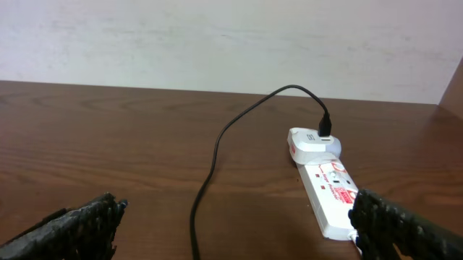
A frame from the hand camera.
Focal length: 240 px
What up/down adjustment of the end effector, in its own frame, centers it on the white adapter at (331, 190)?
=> Move the gripper 12.7 centimetres down.
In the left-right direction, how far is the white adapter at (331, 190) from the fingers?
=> It's 13.2 centimetres to the right.
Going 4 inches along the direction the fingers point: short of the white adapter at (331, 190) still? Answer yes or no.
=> yes
